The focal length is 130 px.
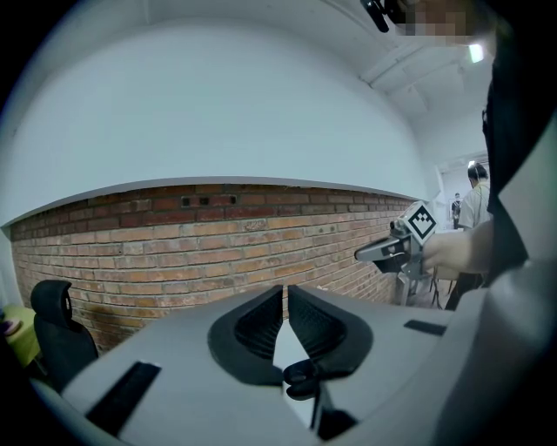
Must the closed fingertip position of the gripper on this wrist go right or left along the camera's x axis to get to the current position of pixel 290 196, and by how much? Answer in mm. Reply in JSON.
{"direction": "right", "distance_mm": 42}

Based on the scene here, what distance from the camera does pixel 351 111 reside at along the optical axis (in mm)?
695

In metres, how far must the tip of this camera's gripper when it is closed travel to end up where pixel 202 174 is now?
0.422

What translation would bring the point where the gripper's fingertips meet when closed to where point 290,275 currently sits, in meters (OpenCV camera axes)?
(0.043, 0.218, 0.528)

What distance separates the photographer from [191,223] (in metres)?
0.479

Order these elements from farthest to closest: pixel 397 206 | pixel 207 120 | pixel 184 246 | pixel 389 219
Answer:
pixel 397 206
pixel 389 219
pixel 184 246
pixel 207 120

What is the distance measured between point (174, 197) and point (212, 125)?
0.322m

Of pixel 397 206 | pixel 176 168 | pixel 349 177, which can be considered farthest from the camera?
pixel 397 206

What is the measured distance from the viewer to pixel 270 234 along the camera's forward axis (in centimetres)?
60.7

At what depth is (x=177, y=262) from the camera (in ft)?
1.475

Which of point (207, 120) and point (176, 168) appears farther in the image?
point (207, 120)

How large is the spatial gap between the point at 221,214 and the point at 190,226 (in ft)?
0.460

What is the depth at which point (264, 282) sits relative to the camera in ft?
1.920

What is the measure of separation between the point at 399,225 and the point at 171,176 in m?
0.645

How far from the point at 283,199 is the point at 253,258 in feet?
1.031

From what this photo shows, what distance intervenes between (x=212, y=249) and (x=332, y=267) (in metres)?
0.663

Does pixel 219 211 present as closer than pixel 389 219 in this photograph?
Yes

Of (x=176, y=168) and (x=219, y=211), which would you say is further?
(x=219, y=211)

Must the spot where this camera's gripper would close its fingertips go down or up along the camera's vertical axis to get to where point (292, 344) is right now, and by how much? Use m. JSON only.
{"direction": "down", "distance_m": 0.471}

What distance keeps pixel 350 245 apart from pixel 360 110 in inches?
41.62

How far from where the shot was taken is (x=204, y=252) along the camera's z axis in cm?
49.4

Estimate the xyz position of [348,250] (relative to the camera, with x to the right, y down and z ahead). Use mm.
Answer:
(453, 188, 806)

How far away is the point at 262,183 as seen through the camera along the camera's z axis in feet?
1.750

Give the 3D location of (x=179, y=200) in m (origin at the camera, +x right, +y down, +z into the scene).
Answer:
(-0.414, -0.088, 0.461)

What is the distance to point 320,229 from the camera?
719 millimetres

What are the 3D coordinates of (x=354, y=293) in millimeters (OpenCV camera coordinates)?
(553, 529, 833)

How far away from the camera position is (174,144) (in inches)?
13.02
